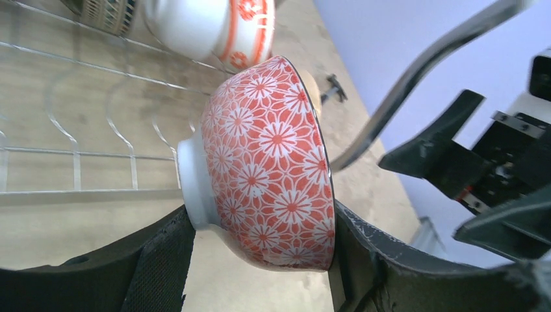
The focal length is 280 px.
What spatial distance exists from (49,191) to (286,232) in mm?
220

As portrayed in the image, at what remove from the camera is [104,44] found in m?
0.30

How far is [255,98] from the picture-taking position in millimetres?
108

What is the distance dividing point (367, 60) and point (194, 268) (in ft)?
2.13

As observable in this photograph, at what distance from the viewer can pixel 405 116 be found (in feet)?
2.26

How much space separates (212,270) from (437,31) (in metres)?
0.66

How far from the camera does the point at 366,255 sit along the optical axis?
0.08 meters

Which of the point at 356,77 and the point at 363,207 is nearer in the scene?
the point at 363,207

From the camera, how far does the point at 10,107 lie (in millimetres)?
225

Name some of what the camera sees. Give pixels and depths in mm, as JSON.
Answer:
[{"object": "bowl", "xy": [273, 169], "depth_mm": 100}]

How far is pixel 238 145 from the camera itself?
0.10 m

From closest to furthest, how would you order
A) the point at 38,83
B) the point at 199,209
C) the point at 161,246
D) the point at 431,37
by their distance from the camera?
1. the point at 161,246
2. the point at 199,209
3. the point at 38,83
4. the point at 431,37

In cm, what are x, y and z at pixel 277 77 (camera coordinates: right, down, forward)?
(-0.1, -3.3, 11.2)

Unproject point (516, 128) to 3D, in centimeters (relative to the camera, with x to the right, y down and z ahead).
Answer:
(21.5, -2.8, 25.1)

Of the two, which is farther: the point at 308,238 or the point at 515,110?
the point at 515,110

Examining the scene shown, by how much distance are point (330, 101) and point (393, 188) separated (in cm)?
25.9

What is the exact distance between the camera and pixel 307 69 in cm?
59.0

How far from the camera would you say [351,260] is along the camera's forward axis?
0.10 m
